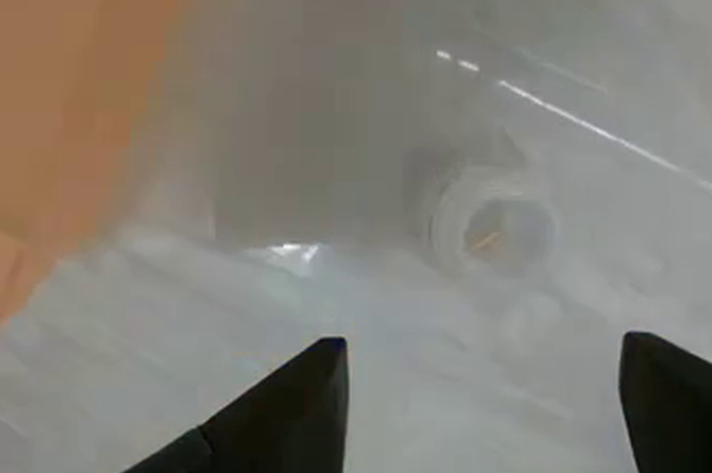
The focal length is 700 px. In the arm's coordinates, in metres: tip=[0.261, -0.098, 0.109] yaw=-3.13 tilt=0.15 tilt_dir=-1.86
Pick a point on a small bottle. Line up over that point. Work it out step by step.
Small bottle: at (487, 214)
Going straight down, the gripper lands at: (451, 237)
Error right in the picture ≈ 0.011 m
Error up in the picture ≈ 0.008 m
Picture right, in the arm's axes = (cos(yaw), sin(yaw)) = (cos(-3.13), sin(-3.13)) = (-1.000, -0.012)
Picture up, in the arm's axes = (-sin(yaw), cos(yaw)) = (0.012, -1.000)
Move = error right * picture right + error up * picture up = 0.011 * (-1.000, -0.012) + 0.008 * (0.012, -1.000) = (-0.011, -0.008) m
Goal = tip + move = (0.261, -0.098) + (-0.011, -0.008) = (0.250, -0.106) m
Distance to move = sqrt((-0.011)^2 + (-0.008)^2) = 0.014 m
Lined up already (within 0.02 m)? 0.014 < 0.02, so yes
